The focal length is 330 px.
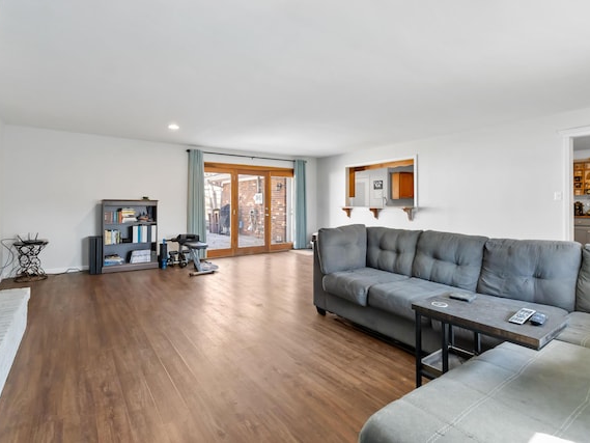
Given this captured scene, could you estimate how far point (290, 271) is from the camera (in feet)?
18.7

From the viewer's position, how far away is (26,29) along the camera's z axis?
2300mm

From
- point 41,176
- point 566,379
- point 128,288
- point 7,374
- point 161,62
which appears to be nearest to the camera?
point 566,379

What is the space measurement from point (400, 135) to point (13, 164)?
6378 millimetres

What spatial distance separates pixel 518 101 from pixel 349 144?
3.16 metres

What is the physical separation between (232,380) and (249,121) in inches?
146

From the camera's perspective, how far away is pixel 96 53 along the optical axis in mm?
2668

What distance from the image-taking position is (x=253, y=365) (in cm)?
235

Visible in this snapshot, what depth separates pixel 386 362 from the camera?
241 centimetres

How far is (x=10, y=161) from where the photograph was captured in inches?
198

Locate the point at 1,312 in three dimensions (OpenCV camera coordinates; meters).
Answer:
(-2.27, 0.70, 2.49)

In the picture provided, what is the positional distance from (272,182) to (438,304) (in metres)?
6.38

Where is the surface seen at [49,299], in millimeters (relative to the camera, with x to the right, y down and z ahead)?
(-2980, 942, 3919)

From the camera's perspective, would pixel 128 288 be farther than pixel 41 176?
No

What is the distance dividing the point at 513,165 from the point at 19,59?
244 inches

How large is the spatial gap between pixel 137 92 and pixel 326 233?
2.58m

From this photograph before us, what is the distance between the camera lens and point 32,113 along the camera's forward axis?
436 centimetres

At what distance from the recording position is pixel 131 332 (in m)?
2.93

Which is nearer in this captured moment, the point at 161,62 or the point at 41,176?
the point at 161,62

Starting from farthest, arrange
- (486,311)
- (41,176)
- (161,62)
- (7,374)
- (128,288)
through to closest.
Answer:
1. (41,176)
2. (128,288)
3. (161,62)
4. (7,374)
5. (486,311)

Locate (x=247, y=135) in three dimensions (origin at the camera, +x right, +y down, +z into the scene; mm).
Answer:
(-838, -1506, 5743)

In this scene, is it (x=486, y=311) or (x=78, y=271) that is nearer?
(x=486, y=311)

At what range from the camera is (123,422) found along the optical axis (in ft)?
5.62
